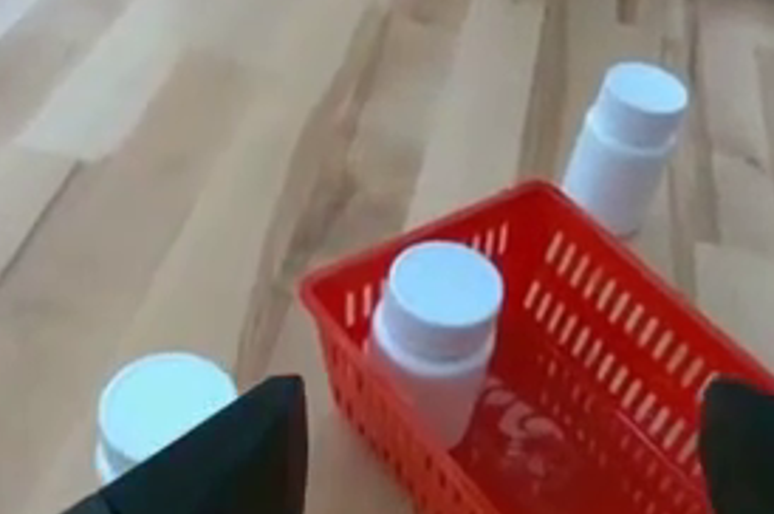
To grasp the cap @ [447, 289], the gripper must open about 1.3 inches.
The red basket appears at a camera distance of 12.5 inches.
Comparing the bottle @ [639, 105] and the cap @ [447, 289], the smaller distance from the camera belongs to the cap.
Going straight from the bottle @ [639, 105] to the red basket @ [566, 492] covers 6.2 inches.
